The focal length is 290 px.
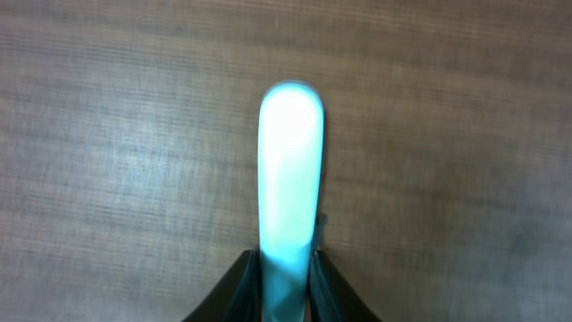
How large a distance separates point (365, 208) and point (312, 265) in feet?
0.089

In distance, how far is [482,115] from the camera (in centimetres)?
10.7

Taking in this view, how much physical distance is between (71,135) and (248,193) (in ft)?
0.226

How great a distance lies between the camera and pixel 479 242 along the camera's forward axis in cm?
10.2

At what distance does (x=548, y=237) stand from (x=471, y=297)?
35 millimetres

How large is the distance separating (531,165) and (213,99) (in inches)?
4.69

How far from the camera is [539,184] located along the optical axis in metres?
0.104

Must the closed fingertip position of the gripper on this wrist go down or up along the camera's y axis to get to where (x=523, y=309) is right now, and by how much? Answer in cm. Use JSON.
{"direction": "down", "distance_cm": 1.7}

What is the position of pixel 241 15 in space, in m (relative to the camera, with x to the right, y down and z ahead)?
(-0.017, -0.056, 0.111)

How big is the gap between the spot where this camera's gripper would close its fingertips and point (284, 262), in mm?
1

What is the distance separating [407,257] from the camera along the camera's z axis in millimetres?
101

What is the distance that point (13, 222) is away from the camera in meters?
0.101

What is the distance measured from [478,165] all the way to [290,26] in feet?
0.285

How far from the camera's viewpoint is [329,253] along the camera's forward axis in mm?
101

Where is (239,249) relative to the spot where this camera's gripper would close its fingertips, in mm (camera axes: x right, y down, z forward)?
(-16, -3, 6)

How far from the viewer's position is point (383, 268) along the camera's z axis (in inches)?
3.96

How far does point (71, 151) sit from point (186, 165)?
0.043m

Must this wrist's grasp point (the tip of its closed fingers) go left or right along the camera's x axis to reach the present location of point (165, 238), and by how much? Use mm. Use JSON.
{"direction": "left", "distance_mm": 41}

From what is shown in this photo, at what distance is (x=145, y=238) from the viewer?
10.1 centimetres

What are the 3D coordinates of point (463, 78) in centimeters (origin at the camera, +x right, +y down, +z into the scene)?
(6.7, -3.2, 10.9)

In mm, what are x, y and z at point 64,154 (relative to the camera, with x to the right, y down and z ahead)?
(-81, -3, 105)

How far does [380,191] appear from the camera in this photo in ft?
0.340
